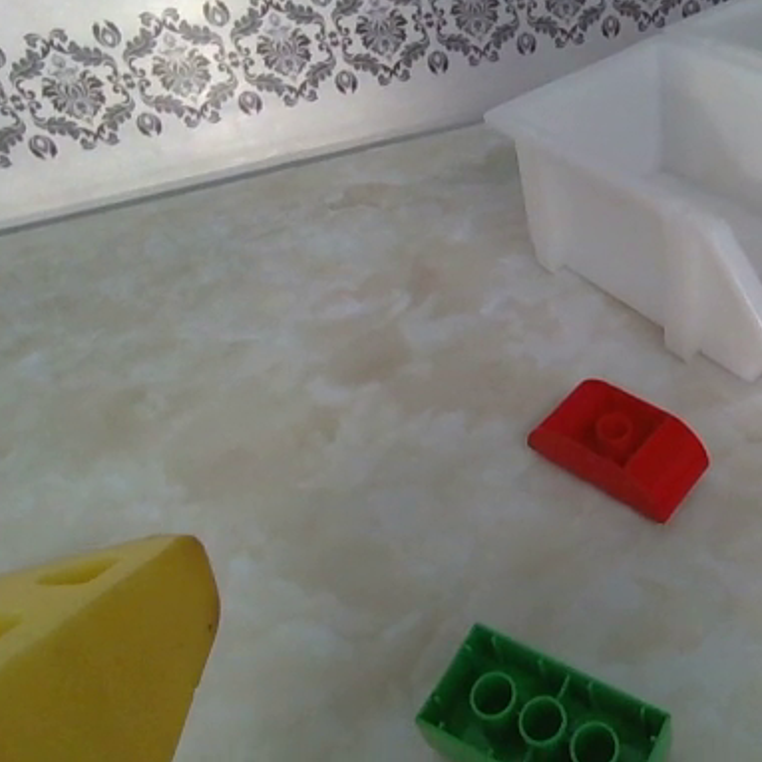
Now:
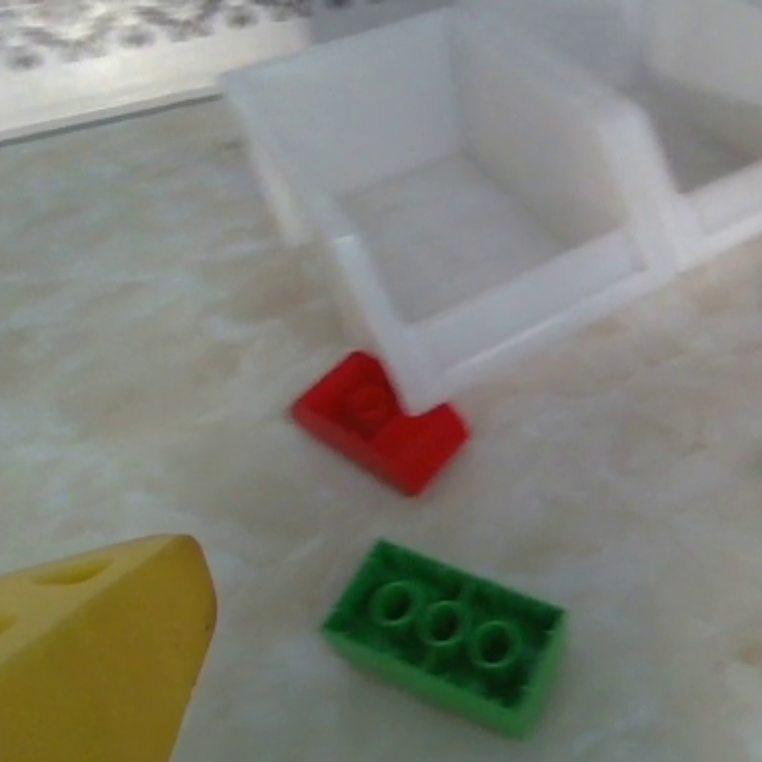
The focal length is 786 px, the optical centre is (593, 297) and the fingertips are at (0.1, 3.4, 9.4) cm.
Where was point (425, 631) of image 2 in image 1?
[525, 728]
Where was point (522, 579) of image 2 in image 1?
[621, 673]
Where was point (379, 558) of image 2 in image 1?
[475, 644]
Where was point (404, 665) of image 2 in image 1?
out of view
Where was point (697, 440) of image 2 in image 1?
out of view
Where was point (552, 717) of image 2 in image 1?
out of view
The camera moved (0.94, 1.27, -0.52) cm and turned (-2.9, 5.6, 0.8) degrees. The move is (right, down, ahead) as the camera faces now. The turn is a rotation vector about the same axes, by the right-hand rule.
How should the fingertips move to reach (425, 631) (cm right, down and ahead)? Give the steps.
In image 1: (525, 728)
Lens distortion: small
Without the rotation = (525, 728) rotated by (2.9, -5.6, -0.8) degrees = (455, 684)
Shift in y = 684 − 631 = 53 px
Pixels from centre = 684 − 297 = 387 px
Depth = (focal length × move down − pixels from centre × move ahead) / shift = (786 × 1.27 − 387 × (-0.52)) / 53 = (998.22 − (-201.24)) / 53 = 1199.46 / 53 = 22.6 cm
Right of the camera = (x − centre x) × depth / focal length = (425 − 593) × 22.6 / 786 = -4.8 cm
Down from the camera = (y − centre y) × depth / focal length = (631 − 297) × 22.6 / 786 = 9.6 cm
From the fingertips = (right, down, depth) − fingertips = (-4.8, 9.6, 22.6) − (0.1, 3.4, 9.4) = (-4.9, 6.2, 13.2) cm
Between the fingers? no
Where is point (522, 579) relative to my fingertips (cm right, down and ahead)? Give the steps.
In image 1: (621, 673)
Lens distortion: small
Without the rotation = (621, 673) rotated by (2.9, -5.6, -0.8) degrees = (549, 626)
Shift in y = 626 − 579 = 47 px
Pixels from centre = 626 − 297 = 329 px
Depth = (focal length × move down − pixels from centre × move ahead) / shift = (786 × 1.27 − 329 × (-0.52)) / 47 = (998.22 − (-171.08)) / 47 = 1169.3 / 47 = 24.9 cm
Right of the camera = (x − centre x) × depth / focal length = (522 − 593) × 24.9 / 786 = -2.2 cm
Down from the camera = (y − centre y) × depth / focal length = (579 − 297) × 24.9 / 786 = 8.9 cm
From the fingertips = (right, down, depth) − fingertips = (-2.2, 8.9, 24.9) − (0.1, 3.4, 9.4) = (-2.3, 5.5, 15.5) cm
Between the fingers? no
